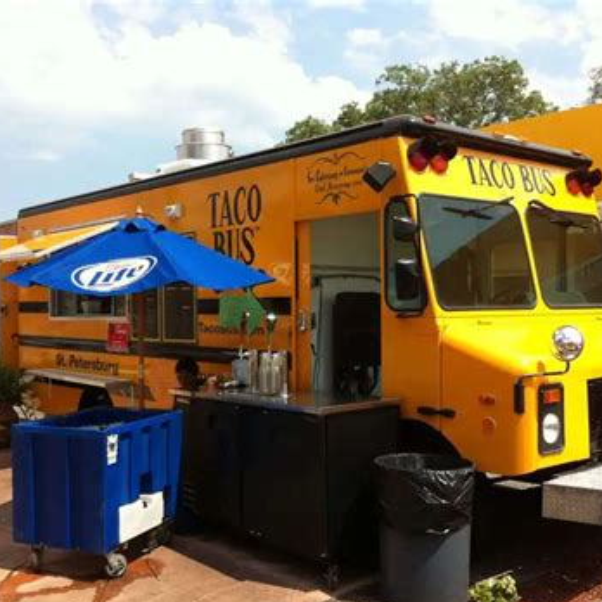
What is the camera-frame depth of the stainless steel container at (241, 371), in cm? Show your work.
Opposite edges: (241, 357), (241, 385)
Physical size across the view ≈ 20.9 cm
Size in the image = 385 − 357 = 28 px
Focal length ≈ 800 px
Depth = focal length × physical size / size in the image = 800 × 20.9 / 28 = 597.1 cm
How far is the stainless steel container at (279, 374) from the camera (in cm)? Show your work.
Opposite edges: (279, 351), (280, 397)
Physical size across the view ≈ 32.4 cm
Size in the image = √((280 − 279)² + (397 − 351)²) = 46 px
Depth = focal length × physical size / size in the image = 800 × 32.4 / 46 = 563.5 cm
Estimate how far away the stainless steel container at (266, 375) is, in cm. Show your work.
Opposite edges: (265, 351), (265, 394)
Physical size across the view ≈ 30.6 cm
Size in the image = 394 − 351 = 43 px
Depth = focal length × physical size / size in the image = 800 × 30.6 / 43 = 569.3 cm
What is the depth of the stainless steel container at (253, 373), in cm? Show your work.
Opposite edges: (253, 349), (253, 392)
Physical size across the view ≈ 31.4 cm
Size in the image = 392 − 349 = 43 px
Depth = focal length × physical size / size in the image = 800 × 31.4 / 43 = 584.2 cm
